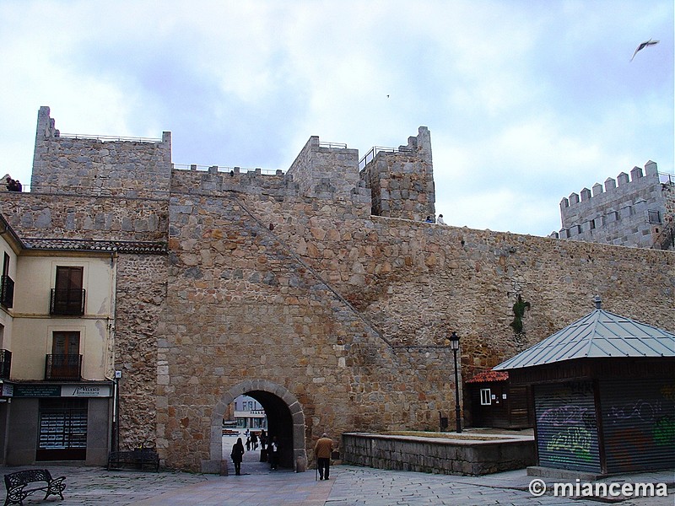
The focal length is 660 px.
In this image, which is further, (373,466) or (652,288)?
(652,288)

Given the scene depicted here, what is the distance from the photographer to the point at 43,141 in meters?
23.3

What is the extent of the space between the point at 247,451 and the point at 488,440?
880 inches

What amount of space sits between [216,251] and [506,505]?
11193 mm

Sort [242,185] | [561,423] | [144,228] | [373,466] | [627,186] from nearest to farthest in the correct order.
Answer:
[561,423] → [373,466] → [144,228] → [242,185] → [627,186]

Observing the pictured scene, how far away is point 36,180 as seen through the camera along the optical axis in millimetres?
22969

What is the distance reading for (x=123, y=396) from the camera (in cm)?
1620

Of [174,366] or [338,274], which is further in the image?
[338,274]

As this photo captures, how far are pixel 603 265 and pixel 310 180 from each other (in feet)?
37.8

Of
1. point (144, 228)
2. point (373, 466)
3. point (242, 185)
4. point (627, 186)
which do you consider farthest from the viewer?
point (627, 186)

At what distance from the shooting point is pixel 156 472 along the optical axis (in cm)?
1536

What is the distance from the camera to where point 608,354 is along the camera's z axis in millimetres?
9086

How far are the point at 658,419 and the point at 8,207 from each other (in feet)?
56.0

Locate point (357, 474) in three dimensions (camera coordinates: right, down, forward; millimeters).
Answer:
(429, 4787, 14344)

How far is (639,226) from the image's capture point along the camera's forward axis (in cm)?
2897

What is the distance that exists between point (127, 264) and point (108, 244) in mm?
837

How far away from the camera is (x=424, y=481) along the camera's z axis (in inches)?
456

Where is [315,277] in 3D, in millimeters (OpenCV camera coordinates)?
(-599, 644, 17766)

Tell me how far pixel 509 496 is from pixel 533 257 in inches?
616

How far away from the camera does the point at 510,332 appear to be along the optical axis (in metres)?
22.3

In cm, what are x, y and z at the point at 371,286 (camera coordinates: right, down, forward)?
(105, 102, 2030)

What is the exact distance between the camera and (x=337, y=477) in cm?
1416

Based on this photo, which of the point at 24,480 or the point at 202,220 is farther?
the point at 202,220
